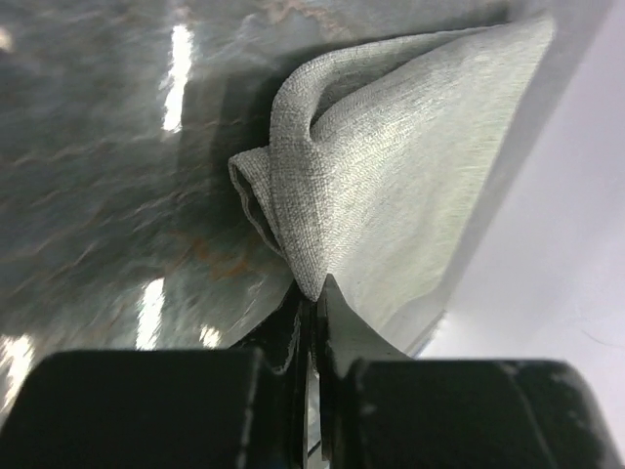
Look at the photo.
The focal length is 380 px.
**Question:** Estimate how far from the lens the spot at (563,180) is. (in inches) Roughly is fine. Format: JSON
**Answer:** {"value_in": 24}

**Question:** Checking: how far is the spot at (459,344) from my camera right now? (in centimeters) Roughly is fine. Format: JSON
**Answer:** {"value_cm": 80}

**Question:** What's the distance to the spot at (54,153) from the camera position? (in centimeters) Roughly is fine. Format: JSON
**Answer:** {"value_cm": 7}

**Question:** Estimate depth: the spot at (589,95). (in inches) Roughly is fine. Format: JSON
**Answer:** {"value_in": 23}

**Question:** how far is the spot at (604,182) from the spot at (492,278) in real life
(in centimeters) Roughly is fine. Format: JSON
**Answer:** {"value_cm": 24}

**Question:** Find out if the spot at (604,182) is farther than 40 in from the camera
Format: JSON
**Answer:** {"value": false}

